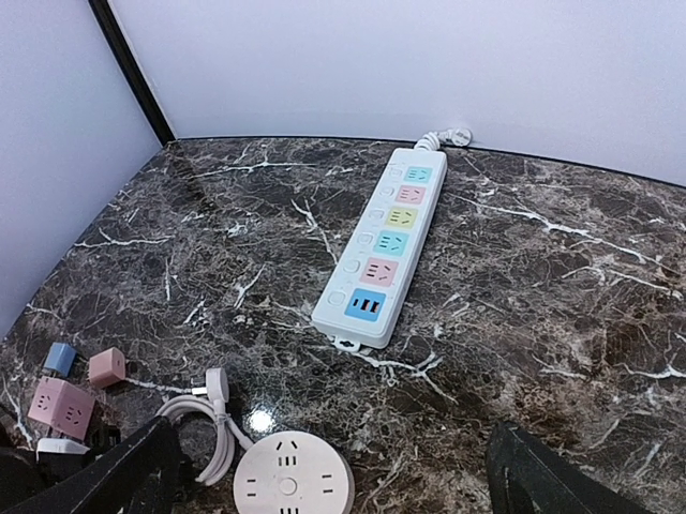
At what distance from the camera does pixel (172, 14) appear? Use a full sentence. From the viewpoint of this photo, pixel (172, 14) is 57.0 centimeters away.
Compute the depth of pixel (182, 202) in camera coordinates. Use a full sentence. Seen from the camera, pixel (182, 202) lies at a depth of 61.5 centimeters.
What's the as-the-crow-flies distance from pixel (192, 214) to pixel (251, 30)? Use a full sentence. In the real scene, pixel (192, 214) and pixel (251, 30) are separated by 34.2 centimeters, point to point.
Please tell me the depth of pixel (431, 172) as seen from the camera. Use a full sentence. The camera is separated from pixel (431, 172) by 46.9 centimeters.
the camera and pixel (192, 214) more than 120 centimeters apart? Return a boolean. false
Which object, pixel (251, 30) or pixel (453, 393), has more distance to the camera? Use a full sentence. Of pixel (251, 30) and pixel (453, 393), the camera is farther from pixel (251, 30).
